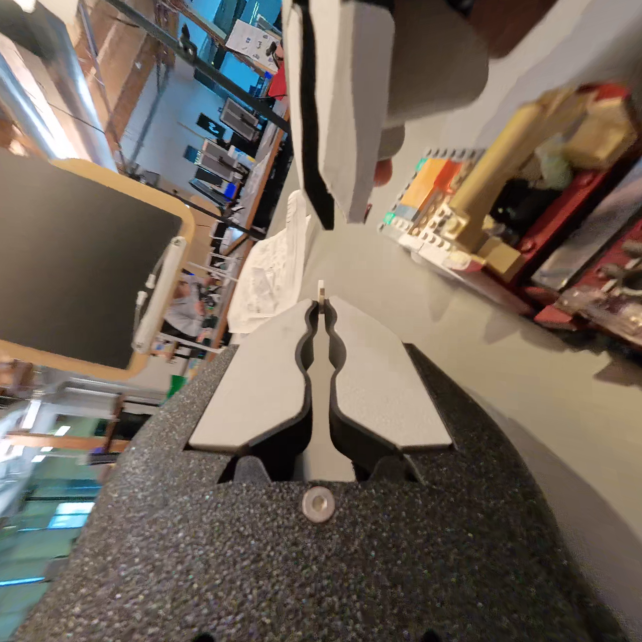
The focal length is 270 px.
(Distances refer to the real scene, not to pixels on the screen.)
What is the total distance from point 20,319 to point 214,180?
2775 millimetres

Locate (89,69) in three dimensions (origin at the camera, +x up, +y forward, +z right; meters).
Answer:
(3.666, 3.930, -3.373)

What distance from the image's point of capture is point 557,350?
113mm

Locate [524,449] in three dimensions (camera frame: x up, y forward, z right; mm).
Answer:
(-53, 112, 85)

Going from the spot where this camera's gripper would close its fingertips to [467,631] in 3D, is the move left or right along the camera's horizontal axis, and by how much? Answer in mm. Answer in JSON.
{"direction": "right", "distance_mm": 21}

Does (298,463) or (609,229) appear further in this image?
(298,463)

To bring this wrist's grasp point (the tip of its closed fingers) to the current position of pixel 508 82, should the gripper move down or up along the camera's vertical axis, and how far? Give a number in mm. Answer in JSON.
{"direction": "up", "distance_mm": 150}

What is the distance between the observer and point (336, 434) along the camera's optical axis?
2.94 inches

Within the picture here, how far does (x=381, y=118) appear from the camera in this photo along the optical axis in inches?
3.26

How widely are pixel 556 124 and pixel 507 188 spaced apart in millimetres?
19

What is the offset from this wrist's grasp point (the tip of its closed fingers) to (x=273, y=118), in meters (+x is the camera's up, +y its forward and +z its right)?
(0.504, 0.538, -0.120)

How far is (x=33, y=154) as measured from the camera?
12.625 ft

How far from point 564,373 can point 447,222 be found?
0.262 feet

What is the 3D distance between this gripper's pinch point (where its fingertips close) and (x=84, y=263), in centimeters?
50.6

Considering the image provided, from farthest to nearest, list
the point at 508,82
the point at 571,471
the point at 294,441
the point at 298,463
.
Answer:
1. the point at 298,463
2. the point at 508,82
3. the point at 571,471
4. the point at 294,441

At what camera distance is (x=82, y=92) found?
10.030 feet

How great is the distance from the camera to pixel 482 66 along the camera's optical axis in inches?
3.60

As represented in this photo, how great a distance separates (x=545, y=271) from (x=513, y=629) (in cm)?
7.3

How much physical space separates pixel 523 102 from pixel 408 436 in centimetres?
21.7

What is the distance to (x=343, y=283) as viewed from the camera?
27.8cm

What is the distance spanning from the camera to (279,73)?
2055mm

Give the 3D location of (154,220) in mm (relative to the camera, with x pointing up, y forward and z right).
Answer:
(176, 469, -290)

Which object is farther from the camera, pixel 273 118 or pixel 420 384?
pixel 273 118

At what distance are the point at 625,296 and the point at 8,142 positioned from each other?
540.8cm

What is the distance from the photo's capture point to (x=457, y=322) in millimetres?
156

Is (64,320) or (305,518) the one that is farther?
(64,320)

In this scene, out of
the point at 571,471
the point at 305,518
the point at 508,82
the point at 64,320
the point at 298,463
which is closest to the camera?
the point at 305,518
